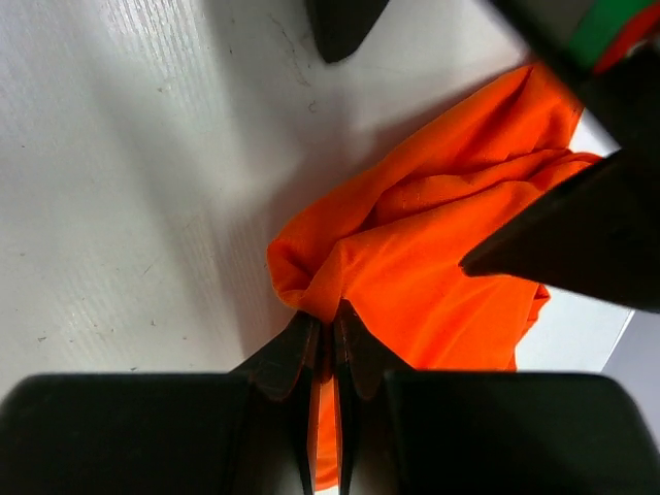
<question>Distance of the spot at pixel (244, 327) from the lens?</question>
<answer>It's about 0.20m away.</answer>
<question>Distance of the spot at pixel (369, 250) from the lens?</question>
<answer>It's about 0.16m away.</answer>
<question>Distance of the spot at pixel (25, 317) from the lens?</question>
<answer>It's about 0.14m away.</answer>
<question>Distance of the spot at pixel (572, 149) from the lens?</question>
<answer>It's about 0.25m away.</answer>
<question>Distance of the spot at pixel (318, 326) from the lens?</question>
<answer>It's about 0.11m away.</answer>
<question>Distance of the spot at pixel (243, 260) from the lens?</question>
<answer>It's about 0.18m away.</answer>
